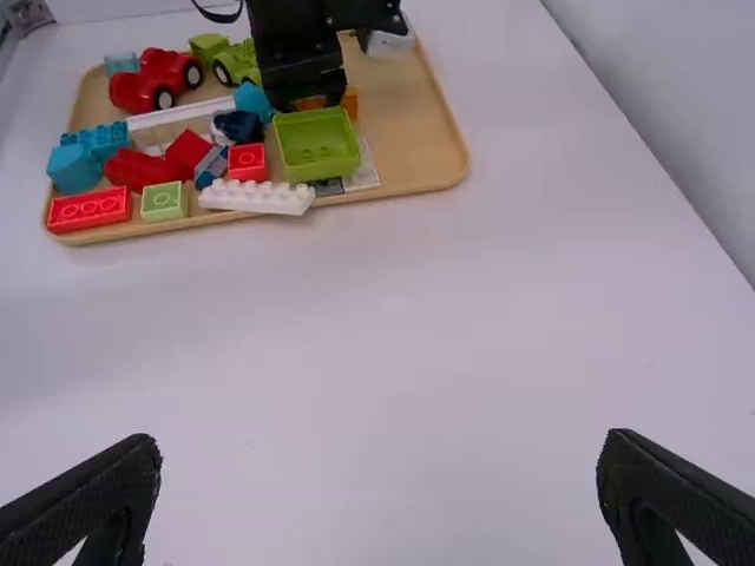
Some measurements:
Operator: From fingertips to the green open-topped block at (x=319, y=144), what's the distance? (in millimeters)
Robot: It measures 357 mm.
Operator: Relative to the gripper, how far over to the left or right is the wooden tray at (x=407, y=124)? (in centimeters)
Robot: It comes to 3 cm to the right.
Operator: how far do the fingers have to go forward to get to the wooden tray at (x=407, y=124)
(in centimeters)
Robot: Roughly 42 cm.
